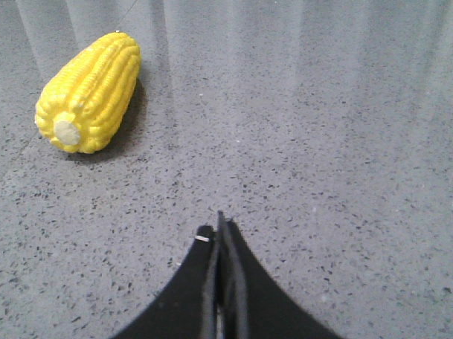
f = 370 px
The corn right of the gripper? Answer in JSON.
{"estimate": false}

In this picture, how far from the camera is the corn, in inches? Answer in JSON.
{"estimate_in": 8.6}

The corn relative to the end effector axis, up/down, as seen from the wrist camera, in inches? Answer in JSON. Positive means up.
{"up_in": 0.8}

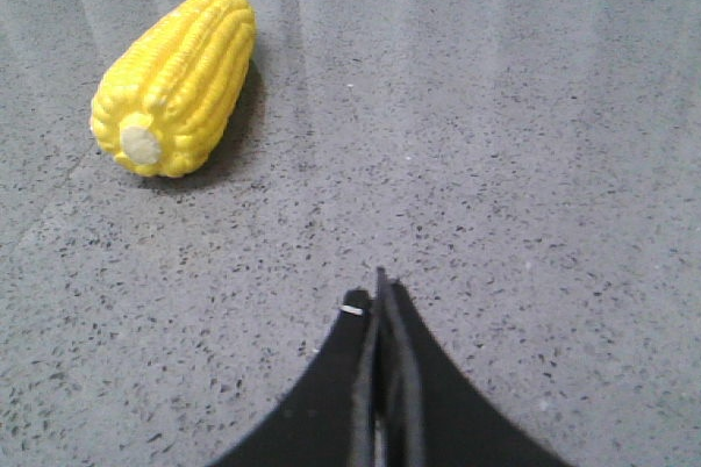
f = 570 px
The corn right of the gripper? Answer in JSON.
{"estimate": false}

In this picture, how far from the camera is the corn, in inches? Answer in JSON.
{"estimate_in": 8.6}

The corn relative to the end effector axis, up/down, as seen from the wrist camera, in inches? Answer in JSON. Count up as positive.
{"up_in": 0.8}

